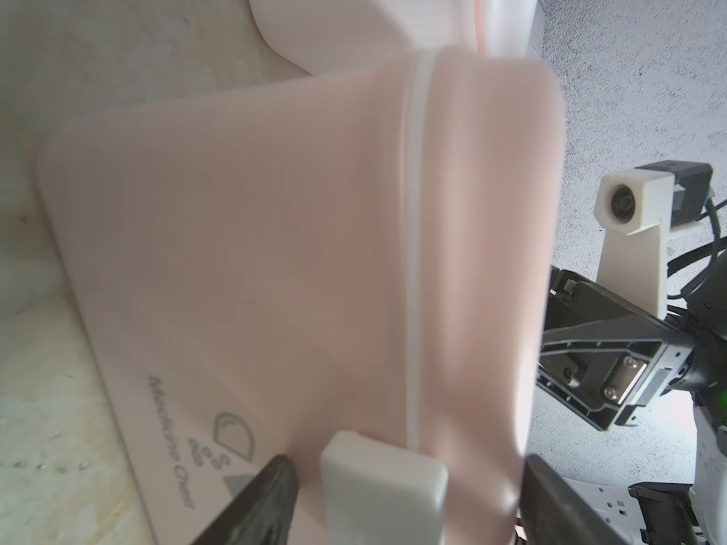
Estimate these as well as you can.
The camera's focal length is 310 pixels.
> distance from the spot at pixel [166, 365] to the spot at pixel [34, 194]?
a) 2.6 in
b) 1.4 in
a)
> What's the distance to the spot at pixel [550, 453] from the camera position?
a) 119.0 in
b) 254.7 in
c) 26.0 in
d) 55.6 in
c)
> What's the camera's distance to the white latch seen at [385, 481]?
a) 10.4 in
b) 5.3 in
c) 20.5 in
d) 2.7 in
d)
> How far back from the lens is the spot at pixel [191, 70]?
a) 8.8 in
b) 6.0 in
b)
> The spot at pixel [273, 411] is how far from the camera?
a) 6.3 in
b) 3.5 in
b)
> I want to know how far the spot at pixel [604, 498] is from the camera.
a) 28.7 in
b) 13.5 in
b)
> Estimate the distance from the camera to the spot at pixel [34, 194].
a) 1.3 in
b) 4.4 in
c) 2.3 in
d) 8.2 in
b)
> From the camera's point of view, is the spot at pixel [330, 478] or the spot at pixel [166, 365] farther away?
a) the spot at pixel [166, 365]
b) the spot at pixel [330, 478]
a)
